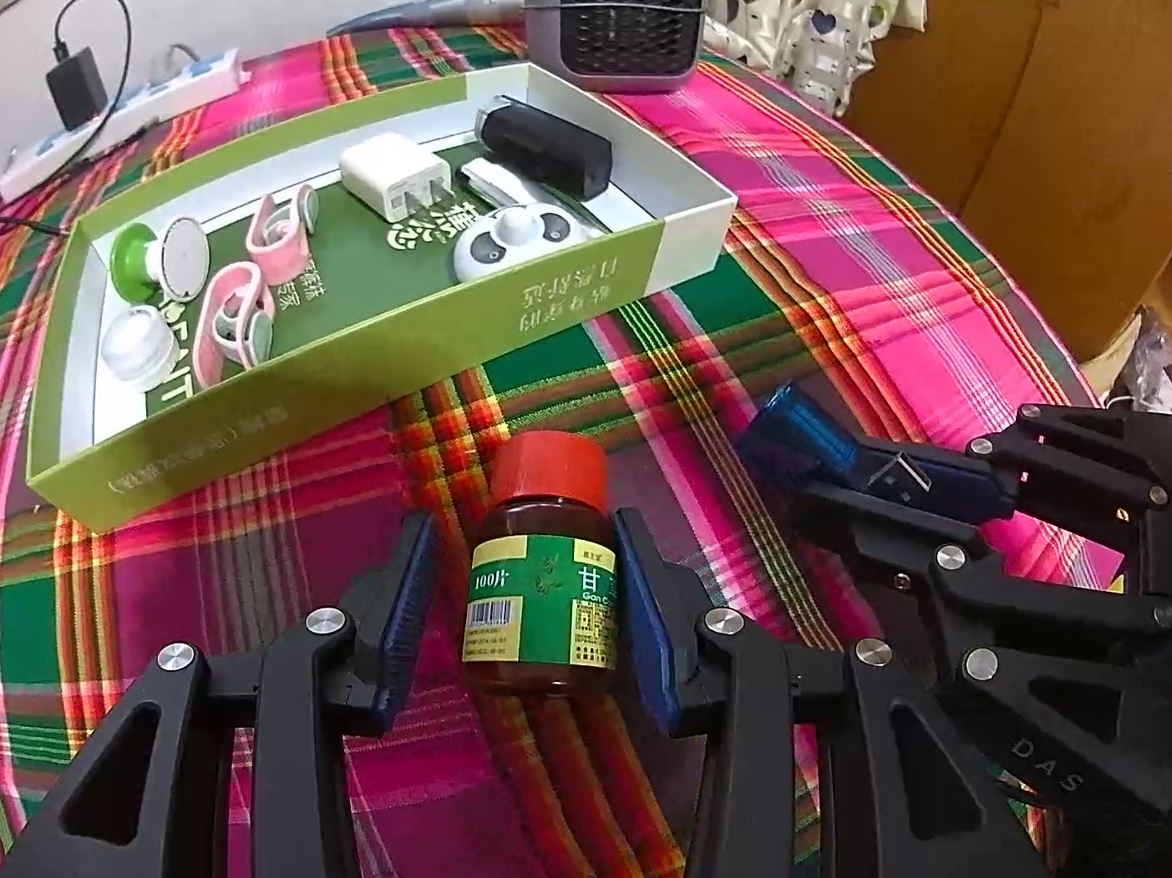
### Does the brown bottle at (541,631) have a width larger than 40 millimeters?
No.

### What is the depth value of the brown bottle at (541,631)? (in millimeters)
86 millimeters.

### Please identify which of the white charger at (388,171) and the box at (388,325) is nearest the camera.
The box.

